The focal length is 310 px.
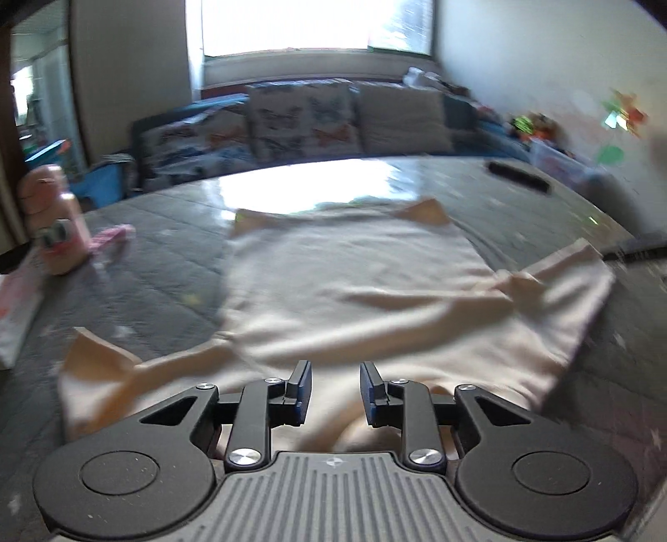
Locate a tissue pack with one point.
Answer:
[16,304]

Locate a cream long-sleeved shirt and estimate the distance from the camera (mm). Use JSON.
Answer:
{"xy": [354, 284], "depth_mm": 301}

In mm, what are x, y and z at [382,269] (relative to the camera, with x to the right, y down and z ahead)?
(48, -23, 318)

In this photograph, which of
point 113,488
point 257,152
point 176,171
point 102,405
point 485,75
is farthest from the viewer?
point 485,75

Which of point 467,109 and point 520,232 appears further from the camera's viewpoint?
point 467,109

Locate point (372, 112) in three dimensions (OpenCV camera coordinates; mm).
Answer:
(219, -1088, 1647)

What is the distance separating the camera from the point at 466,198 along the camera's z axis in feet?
1.541

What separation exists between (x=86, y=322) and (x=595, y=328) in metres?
0.553

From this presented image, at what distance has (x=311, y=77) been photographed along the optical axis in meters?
1.997

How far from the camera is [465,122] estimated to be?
72.57 inches

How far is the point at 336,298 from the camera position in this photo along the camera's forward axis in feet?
0.935

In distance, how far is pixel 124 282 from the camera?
30.0 cm

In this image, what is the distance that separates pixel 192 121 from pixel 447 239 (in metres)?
1.627

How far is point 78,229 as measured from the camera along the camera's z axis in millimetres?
316

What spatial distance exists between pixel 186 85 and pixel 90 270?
5.695ft

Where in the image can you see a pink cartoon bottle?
(54, 225)

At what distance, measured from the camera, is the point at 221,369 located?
0.207 m

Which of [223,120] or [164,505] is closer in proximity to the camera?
[164,505]

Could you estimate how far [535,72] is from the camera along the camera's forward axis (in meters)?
1.334

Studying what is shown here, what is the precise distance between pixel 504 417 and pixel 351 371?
0.153m
